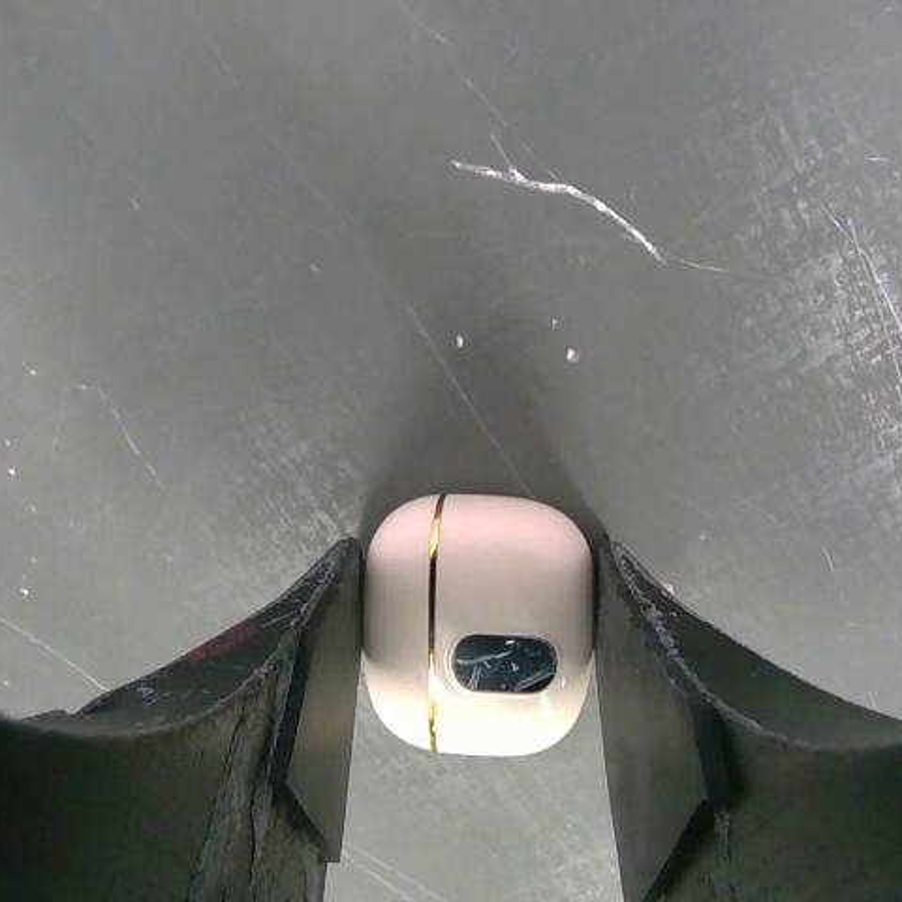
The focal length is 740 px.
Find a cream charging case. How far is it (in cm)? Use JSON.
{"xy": [476, 619], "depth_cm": 13.2}
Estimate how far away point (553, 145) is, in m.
0.128
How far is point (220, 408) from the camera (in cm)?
14.8
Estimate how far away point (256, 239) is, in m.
0.137
